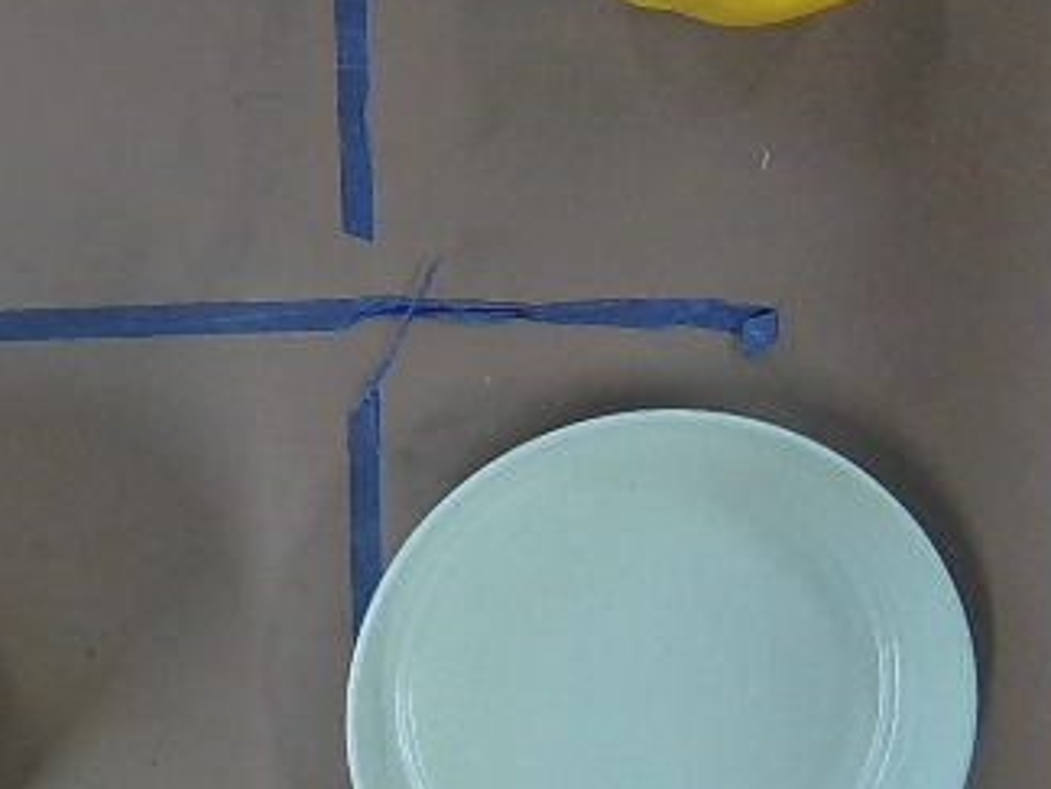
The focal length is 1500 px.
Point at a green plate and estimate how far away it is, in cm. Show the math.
Position in the image: (666, 673)
Edges: (348, 712), (974, 712)
Size in the image = 974 − 348 = 626 px
Actual size ≈ 20.1 cm
Depth = focal length × actual size ÷ size in the image = 1500 × 20.1 ÷ 626 = 48.2 cm
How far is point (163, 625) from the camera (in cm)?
49.7
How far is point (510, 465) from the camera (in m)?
0.468
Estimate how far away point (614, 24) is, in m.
0.466
